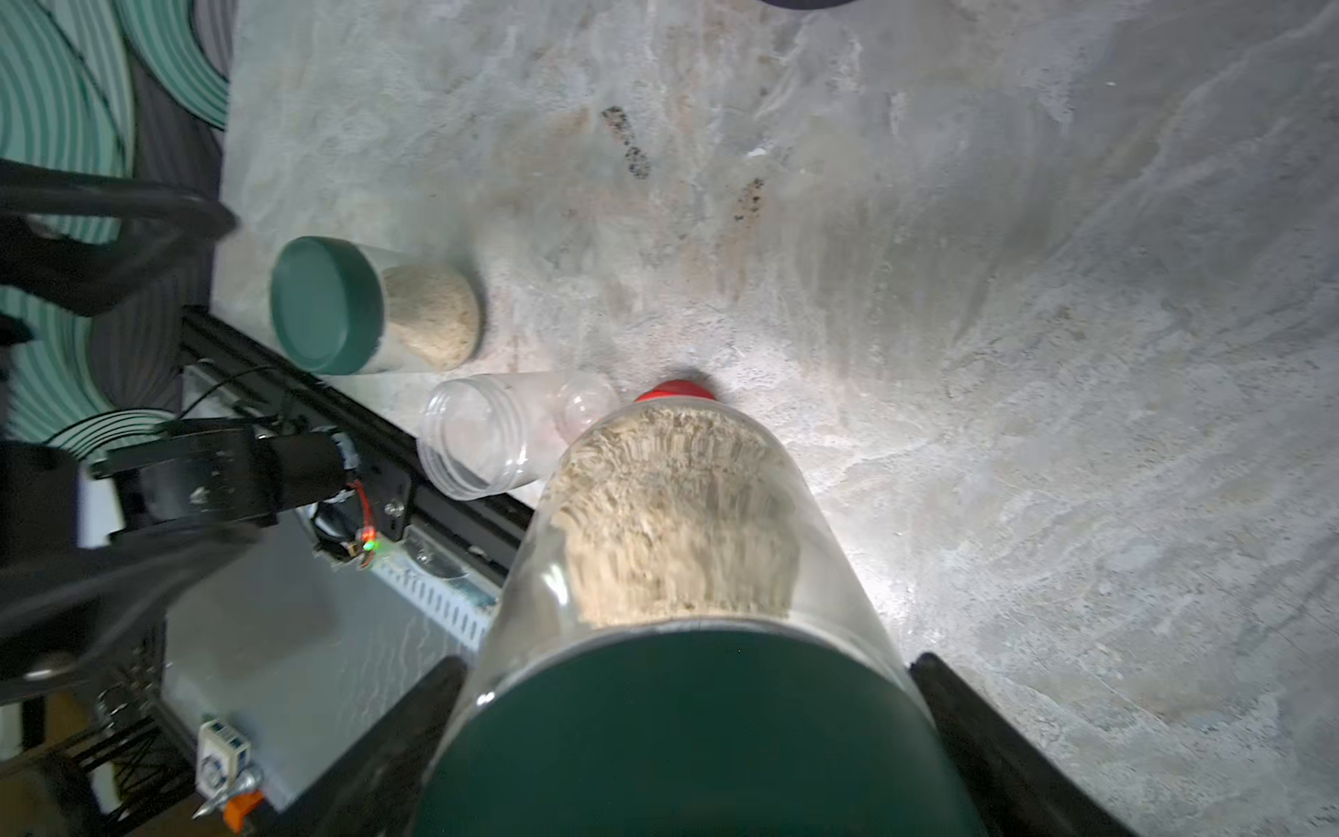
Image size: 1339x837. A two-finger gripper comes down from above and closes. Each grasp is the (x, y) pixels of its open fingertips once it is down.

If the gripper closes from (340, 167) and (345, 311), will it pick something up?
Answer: No

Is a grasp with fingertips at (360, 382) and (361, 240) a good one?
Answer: Yes

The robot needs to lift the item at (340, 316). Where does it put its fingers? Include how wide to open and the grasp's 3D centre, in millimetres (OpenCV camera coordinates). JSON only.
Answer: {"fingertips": [[354, 381], [355, 240]], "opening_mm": 90, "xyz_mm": [-228, -66, 326]}

